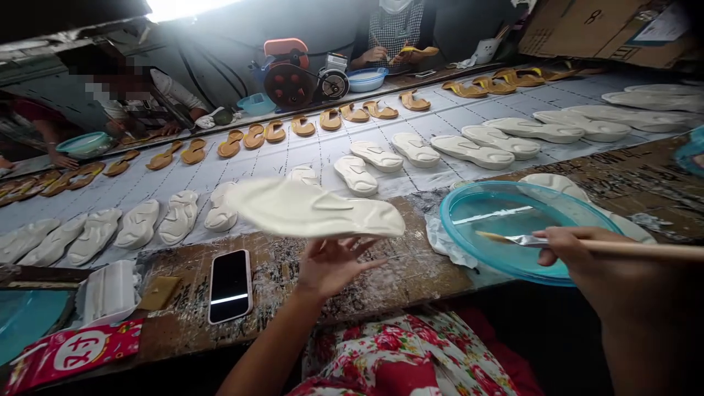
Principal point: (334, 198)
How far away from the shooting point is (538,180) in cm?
37.1

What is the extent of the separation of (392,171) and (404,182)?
2.38 inches

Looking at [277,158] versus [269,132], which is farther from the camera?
[269,132]

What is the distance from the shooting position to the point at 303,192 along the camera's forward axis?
213 millimetres

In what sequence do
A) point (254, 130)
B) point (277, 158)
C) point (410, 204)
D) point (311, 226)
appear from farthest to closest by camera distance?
point (254, 130)
point (277, 158)
point (410, 204)
point (311, 226)

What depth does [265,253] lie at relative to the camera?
385mm

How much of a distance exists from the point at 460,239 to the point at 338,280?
20.4 cm

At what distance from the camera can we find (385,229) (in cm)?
23.5

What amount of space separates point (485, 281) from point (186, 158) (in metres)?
1.145

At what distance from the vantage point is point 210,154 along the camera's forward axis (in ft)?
2.655

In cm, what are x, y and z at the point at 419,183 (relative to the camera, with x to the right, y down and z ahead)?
(23.6, -5.4, 48.9)

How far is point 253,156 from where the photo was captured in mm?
738

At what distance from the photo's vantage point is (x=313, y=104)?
3.110 ft

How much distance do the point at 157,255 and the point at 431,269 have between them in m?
0.610

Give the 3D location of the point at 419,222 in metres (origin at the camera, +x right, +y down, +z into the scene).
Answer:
(0.182, 0.070, 0.377)

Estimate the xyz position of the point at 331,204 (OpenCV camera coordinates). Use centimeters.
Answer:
(-0.5, 1.0, 22.7)

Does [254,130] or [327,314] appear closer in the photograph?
[327,314]

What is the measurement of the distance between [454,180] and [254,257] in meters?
0.567

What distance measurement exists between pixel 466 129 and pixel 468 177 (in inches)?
10.76

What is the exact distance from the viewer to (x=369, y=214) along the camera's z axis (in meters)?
0.242

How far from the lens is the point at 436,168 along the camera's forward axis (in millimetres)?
521

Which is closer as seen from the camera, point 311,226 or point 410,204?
point 311,226

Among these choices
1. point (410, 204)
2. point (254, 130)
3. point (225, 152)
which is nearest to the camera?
point (410, 204)
